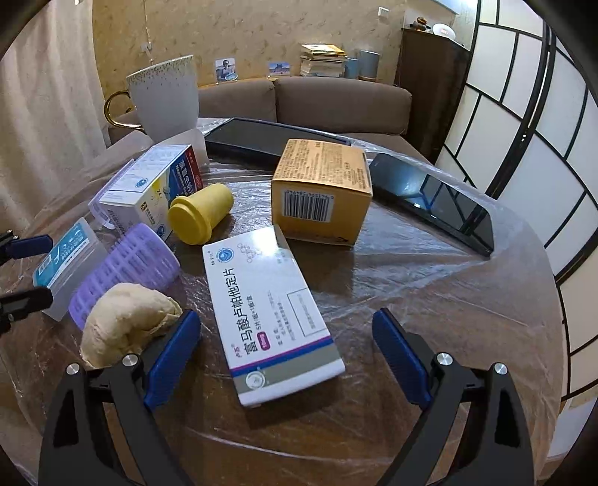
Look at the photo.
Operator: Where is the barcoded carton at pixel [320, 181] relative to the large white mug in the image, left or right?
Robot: right
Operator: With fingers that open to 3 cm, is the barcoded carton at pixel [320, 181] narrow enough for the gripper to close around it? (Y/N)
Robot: N
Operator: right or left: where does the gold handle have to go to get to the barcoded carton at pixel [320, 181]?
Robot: right
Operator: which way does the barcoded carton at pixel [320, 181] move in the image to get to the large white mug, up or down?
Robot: up
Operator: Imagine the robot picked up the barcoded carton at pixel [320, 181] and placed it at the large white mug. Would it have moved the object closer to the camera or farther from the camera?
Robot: farther
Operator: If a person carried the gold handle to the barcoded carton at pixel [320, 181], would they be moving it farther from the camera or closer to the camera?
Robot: closer
